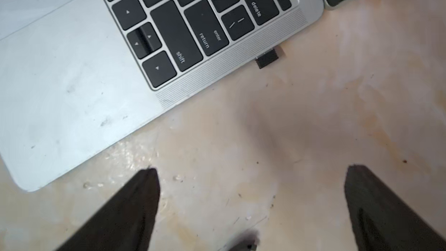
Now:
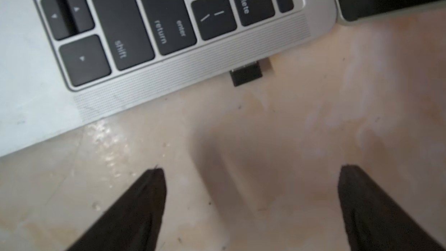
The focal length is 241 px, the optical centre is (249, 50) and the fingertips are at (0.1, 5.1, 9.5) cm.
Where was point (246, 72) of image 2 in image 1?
[266, 58]
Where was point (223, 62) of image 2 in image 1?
[249, 53]
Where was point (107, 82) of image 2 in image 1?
[175, 81]
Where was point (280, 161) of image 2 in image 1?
[304, 121]
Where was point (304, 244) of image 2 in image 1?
[336, 184]
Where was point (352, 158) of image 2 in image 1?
[359, 109]
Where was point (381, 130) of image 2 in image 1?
[376, 83]
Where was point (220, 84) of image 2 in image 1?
[249, 70]
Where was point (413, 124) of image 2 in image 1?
[401, 74]
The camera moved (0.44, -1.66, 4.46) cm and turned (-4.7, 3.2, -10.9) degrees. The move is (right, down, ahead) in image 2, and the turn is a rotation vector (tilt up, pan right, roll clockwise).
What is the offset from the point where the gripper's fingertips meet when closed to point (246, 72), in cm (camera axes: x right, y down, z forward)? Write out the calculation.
In image 1: (266, 58)
Lens distortion: small
Without the rotation = (266, 58) rotated by (4.7, -3.2, 10.9) degrees = (253, 40)
Disparity in y = 40 - 72 = -32 px
Pixels from centre = 40 - 50 = -10 px
Depth = (focal length * move down - pixels from centre * move ahead) / disparity = (241 * (-1.66) - (-10) * 4.46) / (-32) = (-400.06 - (-44.6)) / (-32) = -355.46 / (-32) = 11.1 cm
Right of the camera = (x - centre x) * depth / focal length = (246 - 249) * 11.1 / 241 = -0.1 cm
Down from the camera = (y - centre y) * depth / focal length = (72 - 50) * 11.1 / 241 = 1.0 cm
Offset = (right, down, depth) - fingertips = (-0.1, 1.0, 11.1) - (0.1, 5.1, 9.5) = (-0.2, -4.1, 1.6) cm
Between the fingers? no
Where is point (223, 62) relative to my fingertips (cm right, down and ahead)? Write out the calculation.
In image 1: (249, 53)
Lens distortion: small
Without the rotation = (249, 53) rotated by (4.7, -3.2, 10.9) degrees = (237, 32)
Disparity in y = 32 - 62 = -30 px
Pixels from centre = 32 - 50 = -18 px
Depth = (focal length * move down - pixels from centre * move ahead) / disparity = (241 * (-1.66) - (-18) * 4.46) / (-30) = (-400.06 - (-80.28)) / (-30) = -319.78 / (-30) = 10.7 cm
Right of the camera = (x - centre x) * depth / focal length = (223 - 249) * 10.7 / 241 = -1.2 cm
Down from the camera = (y - centre y) * depth / focal length = (62 - 50) * 10.7 / 241 = 0.5 cm
Offset = (right, down, depth) - fingertips = (-1.2, 0.5, 10.7) - (0.1, 5.1, 9.5) = (-1.3, -4.6, 1.2) cm
Between the fingers? no
